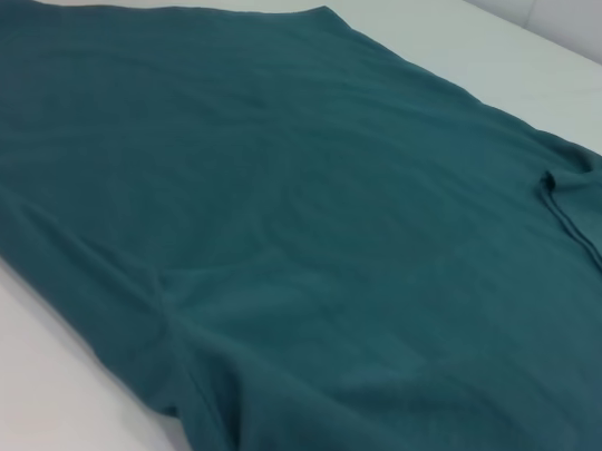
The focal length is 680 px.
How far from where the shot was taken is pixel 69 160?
428 millimetres

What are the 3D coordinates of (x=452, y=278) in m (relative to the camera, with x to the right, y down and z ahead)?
(0.091, 0.032, 0.412)

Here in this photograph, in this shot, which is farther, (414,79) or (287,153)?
(414,79)

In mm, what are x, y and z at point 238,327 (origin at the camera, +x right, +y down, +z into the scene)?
(-31, 50, 331)

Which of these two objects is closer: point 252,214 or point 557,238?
point 252,214

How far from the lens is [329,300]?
1.204ft

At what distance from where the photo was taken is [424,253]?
0.430m

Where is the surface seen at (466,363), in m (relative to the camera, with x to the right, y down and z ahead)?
(0.084, 0.070, 0.349)

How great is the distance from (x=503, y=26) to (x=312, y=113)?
1.889 feet

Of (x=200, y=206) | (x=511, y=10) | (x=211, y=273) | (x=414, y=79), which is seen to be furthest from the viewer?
(x=511, y=10)

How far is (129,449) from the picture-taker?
270 millimetres

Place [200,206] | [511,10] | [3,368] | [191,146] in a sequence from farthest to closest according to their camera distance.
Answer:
[511,10], [191,146], [200,206], [3,368]

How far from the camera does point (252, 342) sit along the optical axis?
1.066 feet

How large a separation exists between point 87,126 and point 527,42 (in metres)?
0.714

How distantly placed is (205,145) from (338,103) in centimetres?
17.0

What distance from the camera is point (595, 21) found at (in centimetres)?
97.1

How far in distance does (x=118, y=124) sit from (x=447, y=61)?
1.497 ft

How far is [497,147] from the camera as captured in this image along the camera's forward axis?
23.68 inches

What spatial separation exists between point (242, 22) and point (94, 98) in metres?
0.284

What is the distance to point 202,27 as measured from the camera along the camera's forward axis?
0.705 metres

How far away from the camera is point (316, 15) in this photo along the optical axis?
2.705 ft

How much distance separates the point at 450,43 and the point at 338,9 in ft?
0.509
